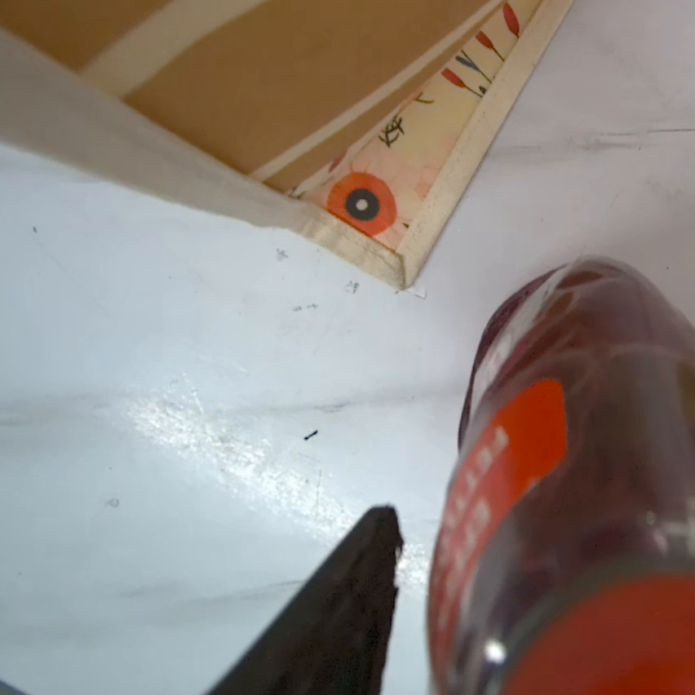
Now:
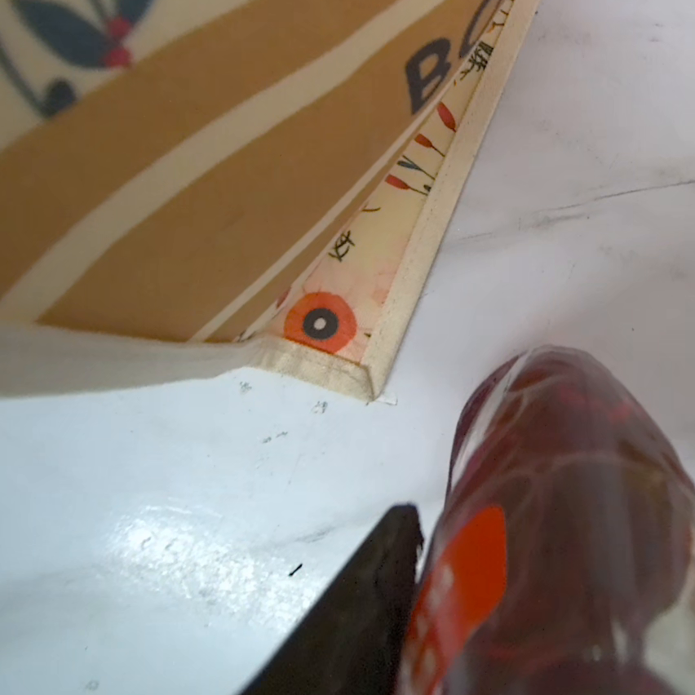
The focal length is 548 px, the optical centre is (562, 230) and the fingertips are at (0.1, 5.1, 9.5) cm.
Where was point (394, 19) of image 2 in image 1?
out of view
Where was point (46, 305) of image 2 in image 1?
[133, 83]
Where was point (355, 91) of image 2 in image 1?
out of view
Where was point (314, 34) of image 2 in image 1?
out of view
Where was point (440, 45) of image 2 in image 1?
out of view
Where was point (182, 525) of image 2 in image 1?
[209, 373]
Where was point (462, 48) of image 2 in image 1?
out of view
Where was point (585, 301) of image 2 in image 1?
[624, 233]
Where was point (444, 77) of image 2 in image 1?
out of view
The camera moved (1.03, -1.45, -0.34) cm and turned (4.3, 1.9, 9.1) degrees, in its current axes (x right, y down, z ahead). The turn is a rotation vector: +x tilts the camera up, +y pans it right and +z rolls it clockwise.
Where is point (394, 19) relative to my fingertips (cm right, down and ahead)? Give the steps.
Match in image 1: out of view, so can't triangulate
Depth ≈ 10.0 cm
Right of the camera ≈ -3.1 cm
Down from the camera ≈ -3.6 cm
Offset = (right, down, depth) - fingertips = (-3.1, -3.6, 10.0) - (0.1, 5.1, 9.5) = (-3.2, -8.7, 0.5) cm
If I closed now, would that point be between the fingertips? no
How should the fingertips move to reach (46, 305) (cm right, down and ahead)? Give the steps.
Match in image 1: (133, 83)
Lens distortion: small, but non-square pixels can throw off triangulation
Depth ≈ 8.3 cm
Right of the camera = (x - centre x) · depth / focal length = (46 - 562) · 8.3 / 548 = -7.8 cm
Down from the camera = (y - centre y) · depth / focal length = (305 - 230) · 8.3 / 548 = 1.1 cm
Offset = (right, down, depth) - fingertips = (-7.8, 1.1, 8.3) - (0.1, 5.1, 9.5) = (-7.9, -4.0, -1.2) cm
If I closed now, would that point be between the fingertips? no
